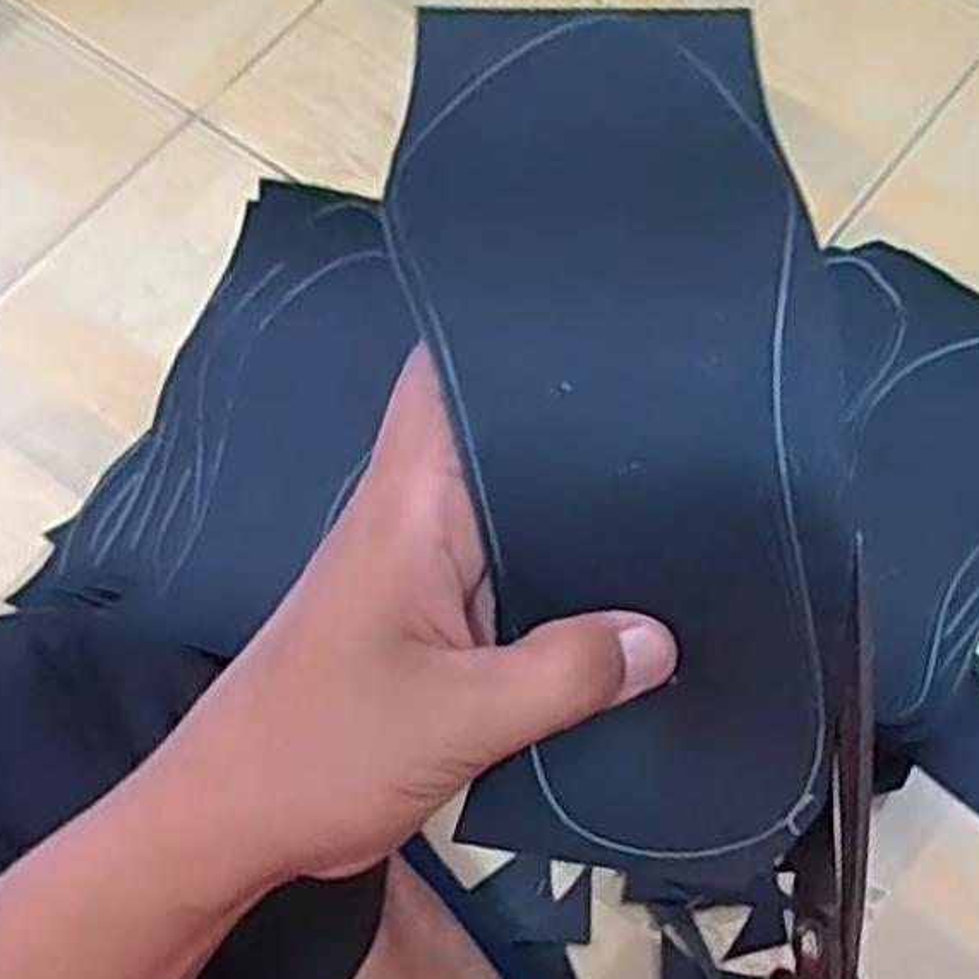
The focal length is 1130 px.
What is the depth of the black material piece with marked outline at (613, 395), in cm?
28.2
